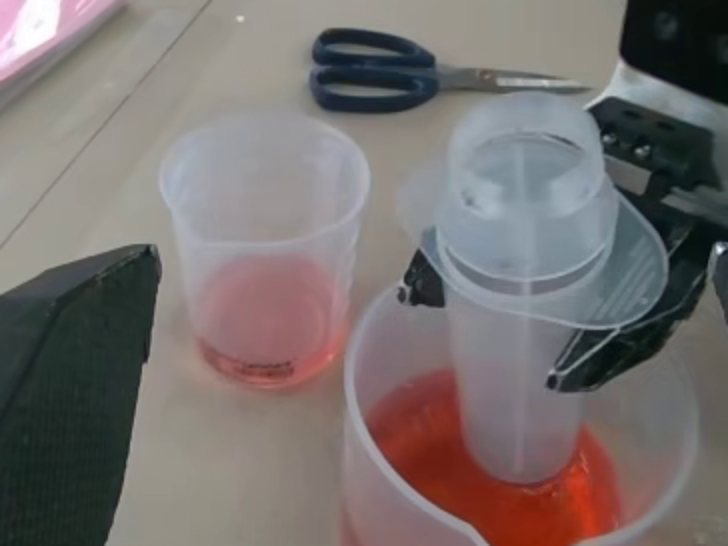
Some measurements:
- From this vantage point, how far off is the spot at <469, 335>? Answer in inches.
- 8.4 in
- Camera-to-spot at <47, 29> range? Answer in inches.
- 18.2 in
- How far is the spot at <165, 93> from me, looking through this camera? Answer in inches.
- 18.1 in
